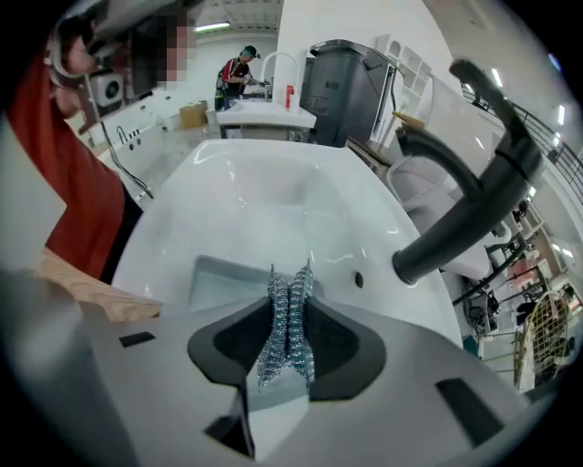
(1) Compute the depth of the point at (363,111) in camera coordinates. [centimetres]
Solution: 69.4 cm.
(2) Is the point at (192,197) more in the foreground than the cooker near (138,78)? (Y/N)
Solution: Cooker not found.
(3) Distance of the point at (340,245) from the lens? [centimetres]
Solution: 19.9 cm.
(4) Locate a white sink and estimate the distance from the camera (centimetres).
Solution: (273,200), 31.0 cm
